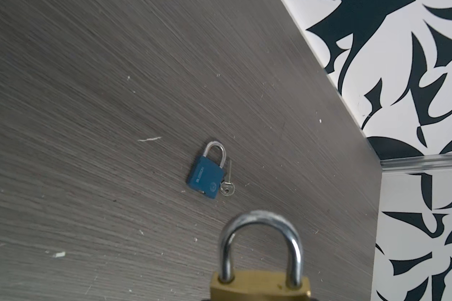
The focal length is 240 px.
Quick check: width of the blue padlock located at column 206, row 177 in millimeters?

Approximately 37 mm

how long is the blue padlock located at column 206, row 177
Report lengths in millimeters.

Approximately 64 mm

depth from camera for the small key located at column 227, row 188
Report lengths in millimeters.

Approximately 312 mm

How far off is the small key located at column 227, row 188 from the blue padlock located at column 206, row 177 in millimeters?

Approximately 45 mm

